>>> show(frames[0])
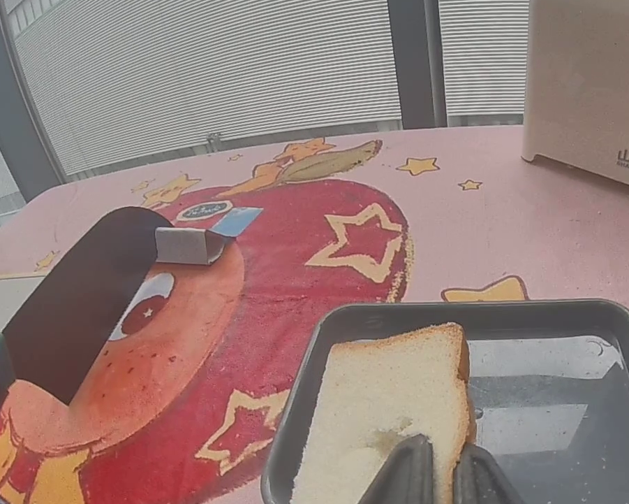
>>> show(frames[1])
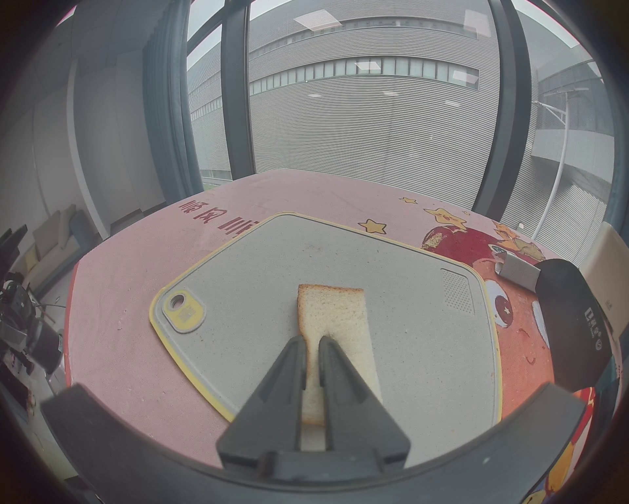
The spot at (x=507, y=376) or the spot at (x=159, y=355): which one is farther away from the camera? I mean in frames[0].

the spot at (x=159, y=355)

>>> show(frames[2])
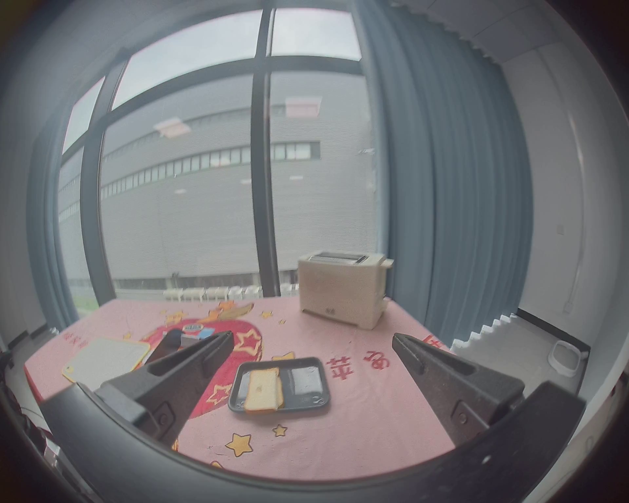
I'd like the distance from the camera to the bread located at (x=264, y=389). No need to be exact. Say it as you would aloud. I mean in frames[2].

nine inches

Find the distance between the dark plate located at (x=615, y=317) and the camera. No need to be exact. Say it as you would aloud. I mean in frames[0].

five inches

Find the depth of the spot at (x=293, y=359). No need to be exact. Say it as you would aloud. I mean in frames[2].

eleven inches

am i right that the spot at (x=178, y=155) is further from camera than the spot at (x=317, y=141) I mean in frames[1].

yes

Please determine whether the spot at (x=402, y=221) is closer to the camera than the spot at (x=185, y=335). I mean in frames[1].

no

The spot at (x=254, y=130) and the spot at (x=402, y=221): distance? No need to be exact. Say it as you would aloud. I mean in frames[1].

fifty-one inches

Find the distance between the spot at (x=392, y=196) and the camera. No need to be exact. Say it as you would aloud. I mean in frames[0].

twelve inches

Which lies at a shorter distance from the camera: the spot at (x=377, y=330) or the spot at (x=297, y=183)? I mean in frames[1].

the spot at (x=377, y=330)

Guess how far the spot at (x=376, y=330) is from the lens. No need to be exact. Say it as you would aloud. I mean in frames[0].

seven inches

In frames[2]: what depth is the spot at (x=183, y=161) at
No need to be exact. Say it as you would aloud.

thirty-two inches

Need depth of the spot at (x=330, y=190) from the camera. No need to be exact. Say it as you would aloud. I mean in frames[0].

thirteen inches

